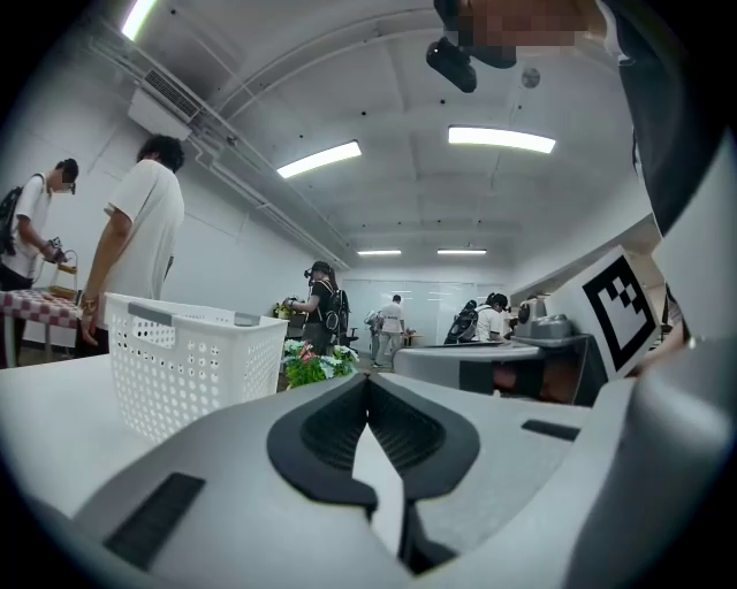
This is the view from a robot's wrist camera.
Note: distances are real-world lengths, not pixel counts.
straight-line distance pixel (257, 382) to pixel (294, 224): 3.47 m
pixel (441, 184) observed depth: 2.86 m
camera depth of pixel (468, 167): 2.33 m
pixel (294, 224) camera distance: 3.14 m
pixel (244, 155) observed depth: 1.88 m
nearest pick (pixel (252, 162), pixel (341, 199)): Pixel (252, 162)
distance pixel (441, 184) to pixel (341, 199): 2.13 m
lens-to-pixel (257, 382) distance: 0.23 m
